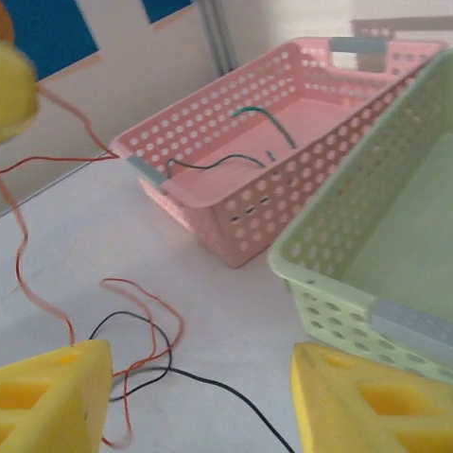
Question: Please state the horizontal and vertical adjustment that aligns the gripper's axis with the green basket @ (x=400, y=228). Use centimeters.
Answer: Move the gripper 16.1 cm to the right and 6.3 cm down.

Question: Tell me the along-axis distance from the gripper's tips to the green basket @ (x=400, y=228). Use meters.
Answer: Around 0.197 m forward.

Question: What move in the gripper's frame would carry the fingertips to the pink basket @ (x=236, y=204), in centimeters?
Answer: The fingertips will meet the pink basket @ (x=236, y=204) after a gripper-frame move of 2.8 cm to the right, 4.1 cm down and 19.2 cm forward.

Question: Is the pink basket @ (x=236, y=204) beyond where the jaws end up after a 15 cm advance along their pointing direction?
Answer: yes

